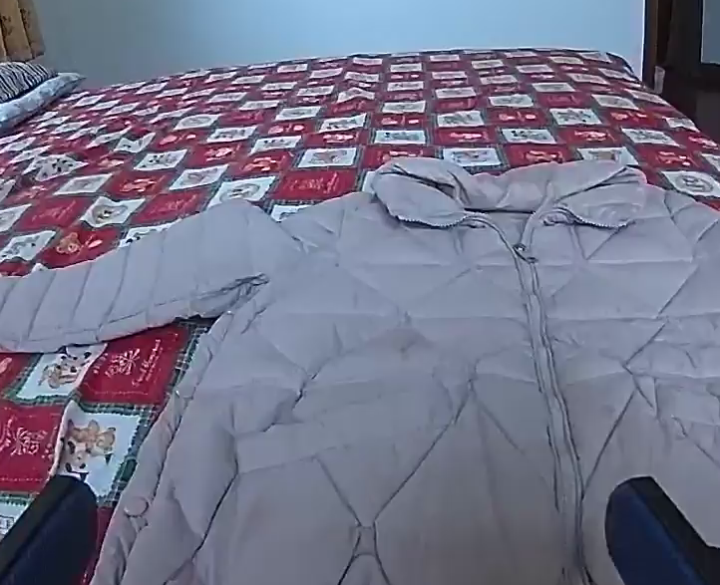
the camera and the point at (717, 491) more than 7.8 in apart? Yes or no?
yes
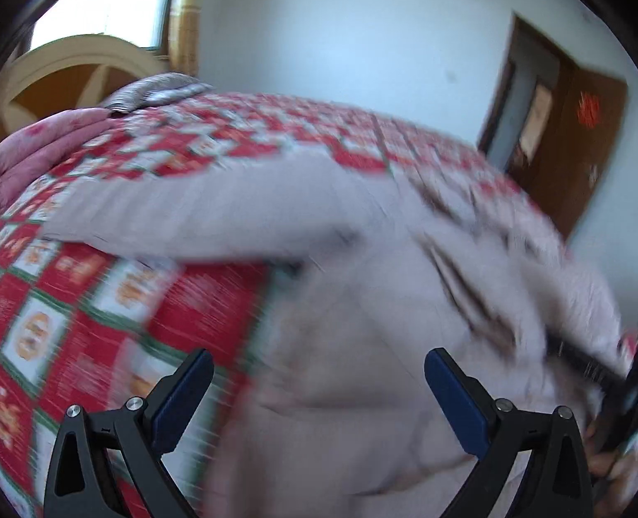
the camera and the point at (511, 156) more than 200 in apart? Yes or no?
no
